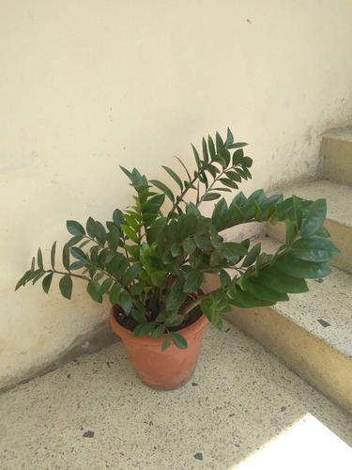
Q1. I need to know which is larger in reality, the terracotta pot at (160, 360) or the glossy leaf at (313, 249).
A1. the terracotta pot

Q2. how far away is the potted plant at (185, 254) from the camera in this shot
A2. 4.3 feet

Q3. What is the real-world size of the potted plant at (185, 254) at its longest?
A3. 2.8 feet

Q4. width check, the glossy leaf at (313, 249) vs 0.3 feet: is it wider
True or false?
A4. false

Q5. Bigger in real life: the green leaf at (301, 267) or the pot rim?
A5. the pot rim

